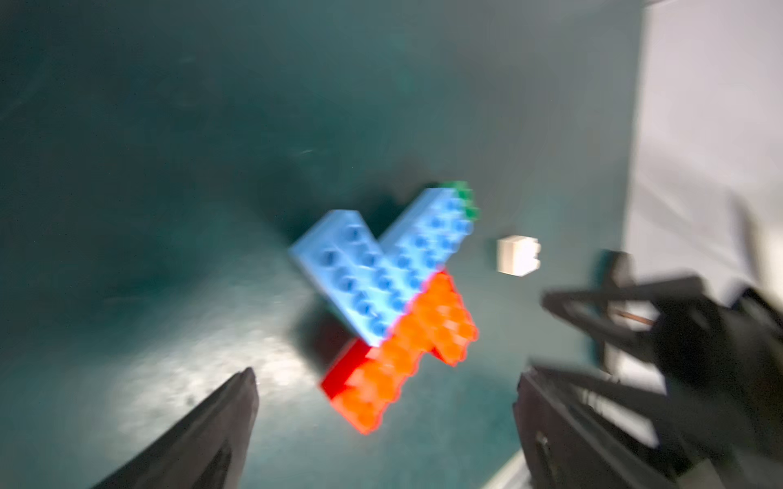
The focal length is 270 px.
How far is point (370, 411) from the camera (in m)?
0.15
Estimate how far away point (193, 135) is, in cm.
12.0
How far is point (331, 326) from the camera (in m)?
0.17
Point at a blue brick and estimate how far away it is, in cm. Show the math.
Pixel: (338, 253)
Endpoints: (315, 224), (397, 319)
Apparent size = sqrt((397 - 315)**2 + (319 - 224)**2) = 125 px
Real size ~ 6.4 cm
Depth = focal length * real size / apparent size = 270 * 6.4 / 125 = 13.8 cm
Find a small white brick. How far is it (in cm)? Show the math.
Pixel: (518, 248)
Endpoints: (518, 276), (519, 236)
Apparent size = sqrt((519 - 518)**2 + (276 - 236)**2) = 40 px
Real size ~ 3.7 cm
Depth = focal length * real size / apparent size = 270 * 3.7 / 40 = 25.0 cm
